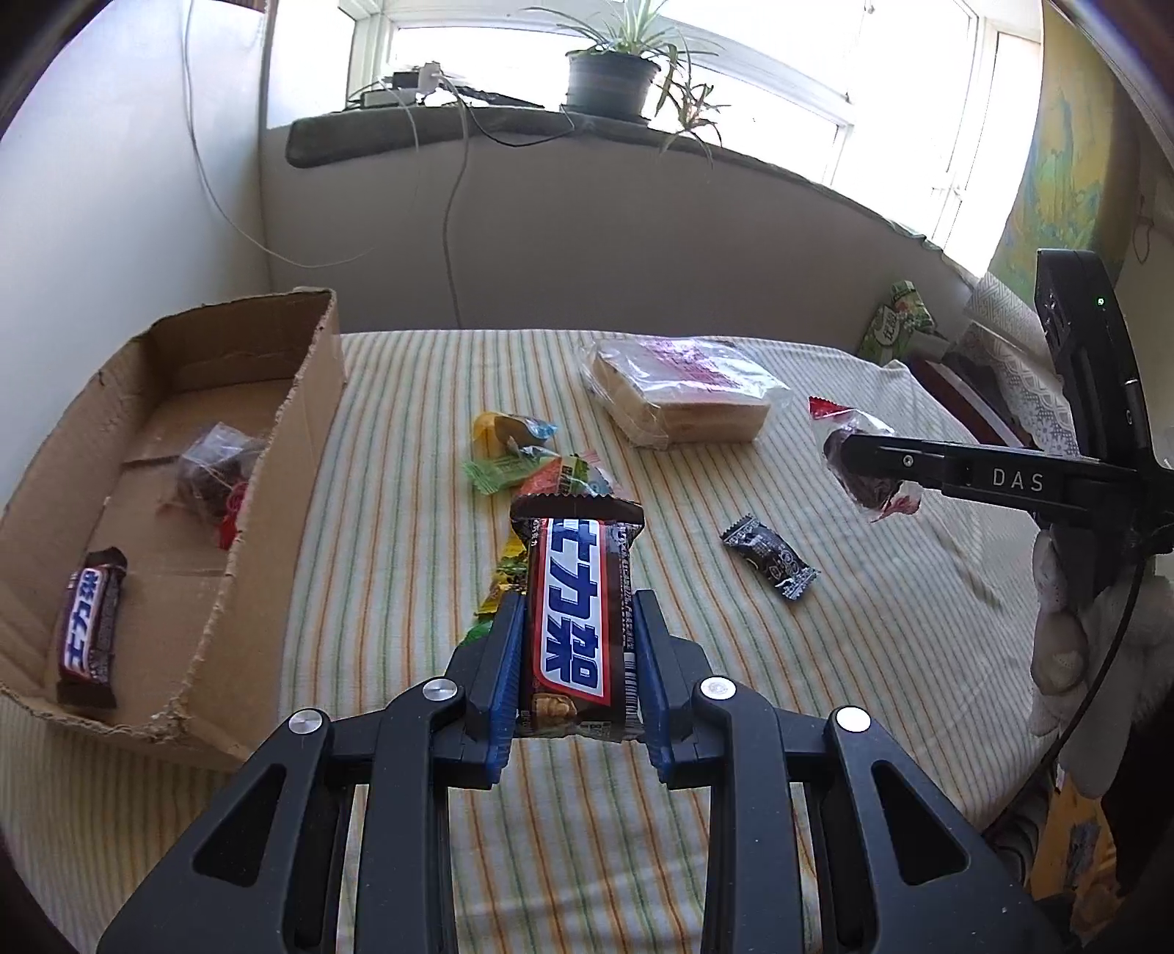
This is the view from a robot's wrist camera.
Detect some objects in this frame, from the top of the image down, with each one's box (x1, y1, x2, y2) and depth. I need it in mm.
- green plastic bag: [857, 281, 936, 365]; 774 mm
- plastic-wrapped bread: [584, 338, 788, 449]; 238 mm
- yellow candy packet: [472, 411, 558, 454]; 226 mm
- yellow candy packet: [477, 529, 528, 616]; 176 mm

